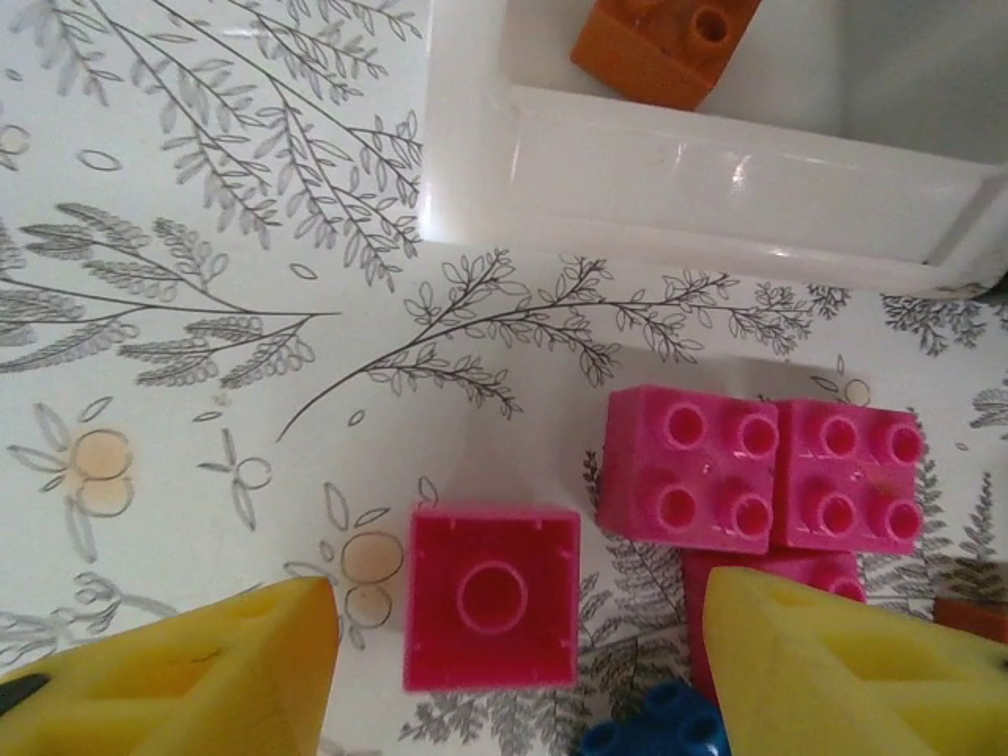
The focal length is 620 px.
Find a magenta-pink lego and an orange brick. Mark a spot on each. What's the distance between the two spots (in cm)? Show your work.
Magenta-pink lego: pixel (492, 613), depth ≈ 11.3 cm
Orange brick: pixel (659, 51), depth ≈ 13.0 cm
Gap across the image ≈ 11.9 cm
Depth gap = 13.0 − 11.3 = 1.7 cm
Total distance = √(gap across the image² + depth gap²) = √(11.9² + 1.7²) = 12.0 cm
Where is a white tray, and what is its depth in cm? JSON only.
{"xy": [547, 164], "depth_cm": 10.5}
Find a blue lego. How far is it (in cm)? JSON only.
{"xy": [681, 723], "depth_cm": 12.1}
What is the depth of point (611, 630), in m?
0.138
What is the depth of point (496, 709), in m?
0.131
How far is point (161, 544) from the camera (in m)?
0.122
